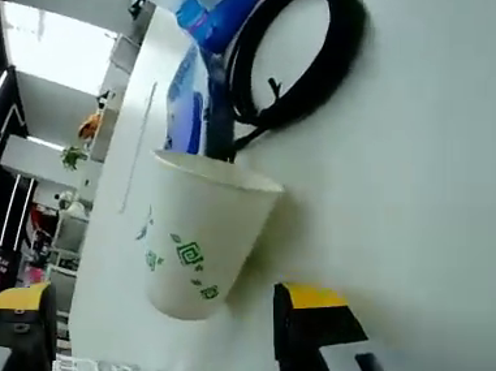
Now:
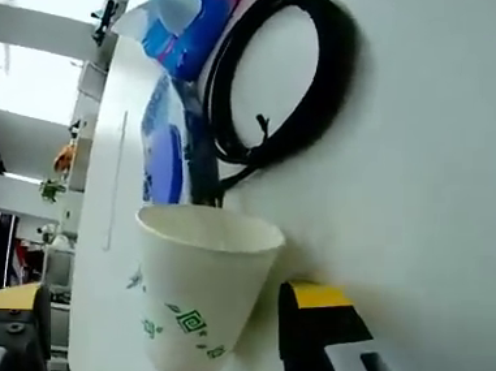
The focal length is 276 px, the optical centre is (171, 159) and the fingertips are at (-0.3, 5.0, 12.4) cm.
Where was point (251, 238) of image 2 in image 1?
[254, 184]
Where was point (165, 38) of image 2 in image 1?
[198, 12]
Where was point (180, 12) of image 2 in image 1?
out of view
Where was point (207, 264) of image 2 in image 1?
[211, 197]
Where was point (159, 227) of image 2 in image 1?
[172, 160]
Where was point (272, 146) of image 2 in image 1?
[281, 106]
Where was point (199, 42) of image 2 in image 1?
[228, 18]
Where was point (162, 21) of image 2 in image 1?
out of view
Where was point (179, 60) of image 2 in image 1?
[208, 33]
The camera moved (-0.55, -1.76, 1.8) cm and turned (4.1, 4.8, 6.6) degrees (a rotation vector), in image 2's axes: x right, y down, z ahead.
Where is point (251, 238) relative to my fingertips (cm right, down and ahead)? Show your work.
Match in image 1: (254, 184)
Lens distortion: too large to triangulate
Estimated depth ≈ 13.2 cm
Right of the camera ≈ 4.1 cm
Down from the camera ≈ 4.0 cm
From the fingertips = (right, down, depth) - fingertips = (4.1, 4.0, 13.2) - (-0.3, 5.0, 12.4) = (4.4, -1.0, 0.8) cm
If I closed now, would that point be between the fingertips? maybe
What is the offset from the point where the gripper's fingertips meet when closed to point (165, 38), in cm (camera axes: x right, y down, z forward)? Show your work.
Match in image 1: (198, 12)
Lens distortion: too large to triangulate
Estimated depth ≈ 26.9 cm
Right of the camera ≈ -0.6 cm
Down from the camera ≈ -12.6 cm
From the fingertips = (right, down, depth) - fingertips = (-0.6, -12.6, 26.9) - (-0.3, 5.0, 12.4) = (-0.3, -17.6, 14.5) cm
If I closed now, would that point be between the fingertips? no
